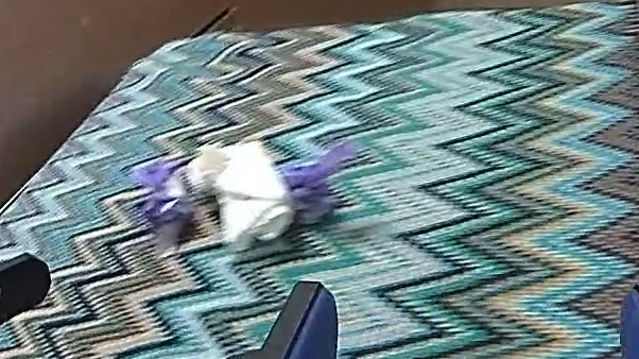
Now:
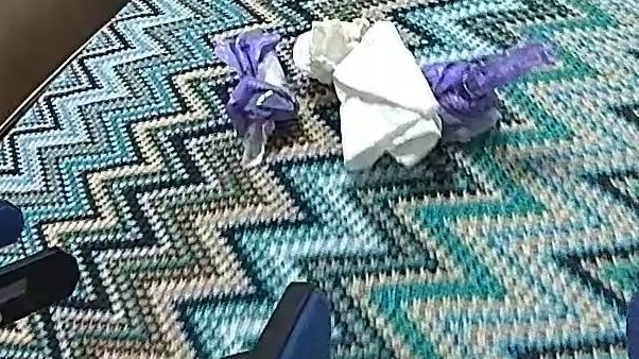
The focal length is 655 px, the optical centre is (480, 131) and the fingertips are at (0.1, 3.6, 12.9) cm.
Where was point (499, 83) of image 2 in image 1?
[336, 179]
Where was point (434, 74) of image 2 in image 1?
[288, 176]
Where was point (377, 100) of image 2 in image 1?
[247, 198]
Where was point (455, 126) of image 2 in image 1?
[303, 211]
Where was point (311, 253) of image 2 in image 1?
[210, 308]
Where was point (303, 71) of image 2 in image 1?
[198, 186]
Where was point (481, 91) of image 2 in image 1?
[321, 184]
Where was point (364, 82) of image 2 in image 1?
[238, 186]
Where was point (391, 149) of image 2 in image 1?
[257, 229]
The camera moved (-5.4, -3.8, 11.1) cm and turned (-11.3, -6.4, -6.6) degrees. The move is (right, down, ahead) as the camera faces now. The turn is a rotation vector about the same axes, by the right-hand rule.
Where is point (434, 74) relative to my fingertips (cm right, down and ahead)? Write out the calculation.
Match in image 1: (288, 176)
Lens distortion: too large to triangulate
Depth ~ 30.2 cm
Right of the camera = (x - centre x) * depth / focal length = (434 - 480) * 30.2 / 655 = -2.1 cm
Down from the camera = (y - centre y) * depth / focal length = (74 - 131) * 30.2 / 655 = -2.6 cm
Offset = (right, down, depth) - fingertips = (-2.1, -2.6, 30.2) - (0.1, 3.6, 12.9) = (-2.2, -6.2, 17.3) cm
If I closed now, would that point be between the fingertips? no
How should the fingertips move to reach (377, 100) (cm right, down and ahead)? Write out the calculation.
Match in image 1: (247, 198)
Lens distortion: small
Corrected for the turn = (247, 198) rotated by (11.3, 6.4, 6.6) degrees = (327, 46)
Shift in y = 46 - 100 = -54 px
Pixels from centre = 46 - 131 = -85 px
Depth = (focal length * move down - pixels from centre * move ahead) / shift = (655 * (-3.8) - (-85) * 11.1) / (-54) = (-2489 - (-943.5)) / (-54) = -1545.5 / (-54) = 28.6 cm
Right of the camera = (x - centre x) * depth / focal length = (377 - 480) * 28.6 / 655 = -4.5 cm
Down from the camera = (y - centre y) * depth / focal length = (100 - 131) * 28.6 / 655 = -1.4 cm
Offset = (right, down, depth) - fingertips = (-4.5, -1.4, 28.6) - (0.1, 3.6, 12.9) = (-4.6, -5.0, 15.7) cm
If I closed now, would that point be between the fingertips? no
